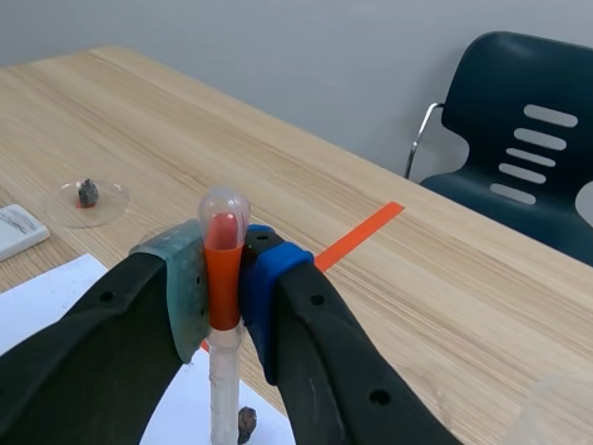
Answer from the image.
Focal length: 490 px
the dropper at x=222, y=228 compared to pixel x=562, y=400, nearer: The dropper at x=222, y=228.
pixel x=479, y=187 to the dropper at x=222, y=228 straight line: 123.4 cm.
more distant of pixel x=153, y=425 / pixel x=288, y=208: Pixel x=288, y=208.
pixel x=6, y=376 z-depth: 5.9 cm.
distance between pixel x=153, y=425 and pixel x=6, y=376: 32.5 cm.
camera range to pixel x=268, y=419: 36.7 cm.
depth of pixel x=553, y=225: 115.3 cm.
